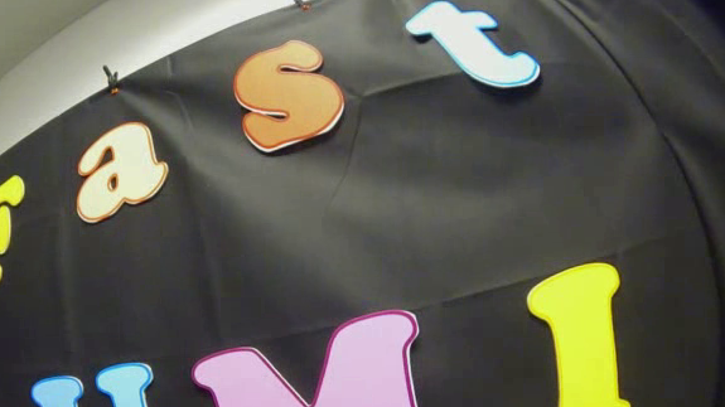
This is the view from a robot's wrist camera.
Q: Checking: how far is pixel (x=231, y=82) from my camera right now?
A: 73.4 centimetres.
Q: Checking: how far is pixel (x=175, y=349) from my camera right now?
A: 52.6 centimetres.
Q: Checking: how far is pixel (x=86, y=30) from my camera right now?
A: 136.0 centimetres.
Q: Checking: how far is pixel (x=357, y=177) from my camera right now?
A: 62.3 centimetres.
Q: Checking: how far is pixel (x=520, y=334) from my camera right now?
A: 48.8 centimetres.
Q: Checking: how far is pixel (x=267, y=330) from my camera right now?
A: 52.2 centimetres.
